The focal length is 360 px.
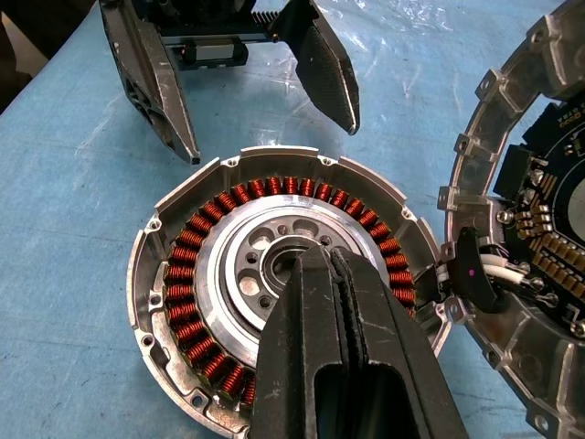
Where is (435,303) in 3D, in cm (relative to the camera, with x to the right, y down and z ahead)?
(4.5, 2.6, 11.1)

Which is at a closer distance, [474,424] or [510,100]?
[510,100]

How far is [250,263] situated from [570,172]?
0.278 feet

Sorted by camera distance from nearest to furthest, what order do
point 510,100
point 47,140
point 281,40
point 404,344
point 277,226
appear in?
point 404,344, point 510,100, point 277,226, point 47,140, point 281,40

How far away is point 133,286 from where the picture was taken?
0.098 metres

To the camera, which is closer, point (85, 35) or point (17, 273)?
point (17, 273)

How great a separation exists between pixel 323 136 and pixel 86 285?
0.395 ft

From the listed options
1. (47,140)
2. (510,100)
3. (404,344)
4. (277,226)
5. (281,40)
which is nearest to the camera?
(404,344)

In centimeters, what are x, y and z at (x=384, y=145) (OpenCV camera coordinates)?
(4.7, -3.7, 17.9)

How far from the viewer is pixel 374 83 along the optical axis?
20.7 cm

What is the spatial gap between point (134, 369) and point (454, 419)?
0.093 meters

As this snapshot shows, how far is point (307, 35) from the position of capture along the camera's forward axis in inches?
6.35

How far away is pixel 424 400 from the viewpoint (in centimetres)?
5.6

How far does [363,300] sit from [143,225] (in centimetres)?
9.5

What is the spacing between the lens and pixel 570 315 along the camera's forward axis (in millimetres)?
78

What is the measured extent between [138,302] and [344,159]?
0.081m

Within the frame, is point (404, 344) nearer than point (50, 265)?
Yes

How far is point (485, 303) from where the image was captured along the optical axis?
0.093 metres

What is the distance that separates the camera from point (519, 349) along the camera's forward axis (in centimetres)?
8.5

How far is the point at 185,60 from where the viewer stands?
167 millimetres

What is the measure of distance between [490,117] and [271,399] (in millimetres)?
96

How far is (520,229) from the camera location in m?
0.093

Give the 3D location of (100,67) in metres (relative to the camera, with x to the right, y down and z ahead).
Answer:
(-0.093, -0.075, 0.176)
